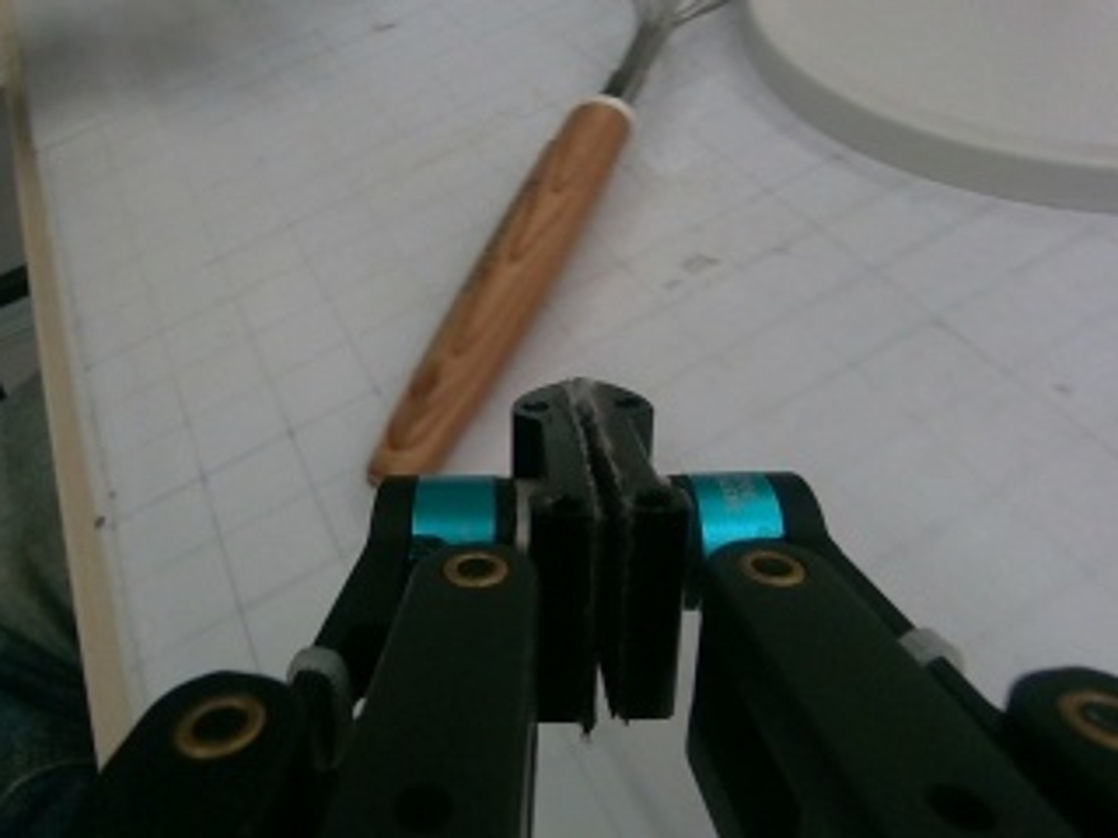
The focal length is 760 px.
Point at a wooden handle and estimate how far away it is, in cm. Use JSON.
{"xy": [518, 270], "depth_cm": 17.9}
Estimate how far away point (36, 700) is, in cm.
27.2
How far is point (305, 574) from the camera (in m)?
0.164
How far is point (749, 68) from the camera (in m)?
0.243
